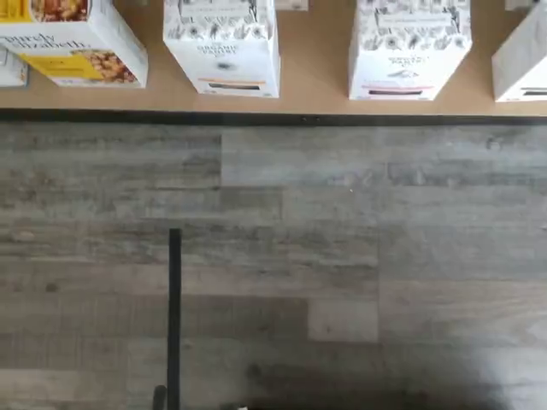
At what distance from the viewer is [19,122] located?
853 millimetres

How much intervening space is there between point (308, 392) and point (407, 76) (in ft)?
1.542

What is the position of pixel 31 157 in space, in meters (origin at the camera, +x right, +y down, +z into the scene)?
(-0.406, -0.092, 0.845)

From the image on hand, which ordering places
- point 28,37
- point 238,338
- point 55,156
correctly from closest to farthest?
point 28,37 < point 238,338 < point 55,156

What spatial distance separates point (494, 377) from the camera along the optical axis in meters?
0.759

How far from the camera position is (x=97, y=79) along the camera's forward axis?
73.3 centimetres

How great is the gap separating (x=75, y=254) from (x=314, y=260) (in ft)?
1.240

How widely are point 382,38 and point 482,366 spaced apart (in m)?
0.493

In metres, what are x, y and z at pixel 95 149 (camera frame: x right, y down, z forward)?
(-0.301, -0.104, 0.839)

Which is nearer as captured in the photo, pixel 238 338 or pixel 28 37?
pixel 28 37

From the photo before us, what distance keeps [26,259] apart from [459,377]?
69.0 cm

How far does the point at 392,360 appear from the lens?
30.28 inches

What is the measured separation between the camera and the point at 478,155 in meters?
0.797

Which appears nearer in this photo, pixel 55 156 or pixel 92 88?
pixel 92 88

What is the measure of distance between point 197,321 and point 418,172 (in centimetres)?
41.1

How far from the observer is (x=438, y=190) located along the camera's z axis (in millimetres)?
794

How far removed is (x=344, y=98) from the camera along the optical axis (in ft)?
2.453

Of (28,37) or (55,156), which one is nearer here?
(28,37)

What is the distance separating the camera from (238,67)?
647mm

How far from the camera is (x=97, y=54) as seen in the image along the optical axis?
2.123 ft

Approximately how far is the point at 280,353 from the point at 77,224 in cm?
38.1

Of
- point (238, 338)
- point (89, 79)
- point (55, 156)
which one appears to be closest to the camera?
point (89, 79)

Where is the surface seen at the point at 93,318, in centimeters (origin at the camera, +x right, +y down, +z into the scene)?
(-29.2, 16.2, 80.9)
